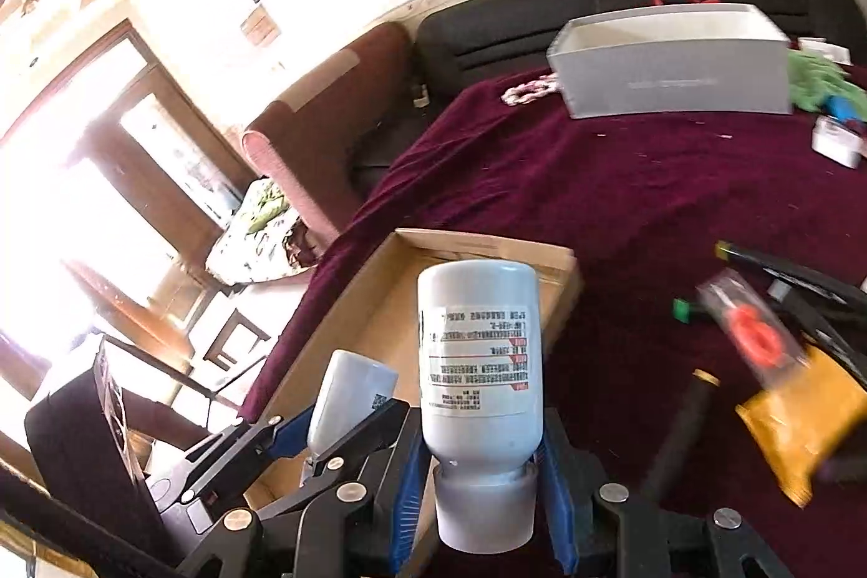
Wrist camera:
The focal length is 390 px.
### Moving the grey box near (674, 71) which way, right or left, would make it less off-centre in the picture?
left

### To make the centring error on the grey box near (674, 71) worse, should the camera be rotated right or left?
left

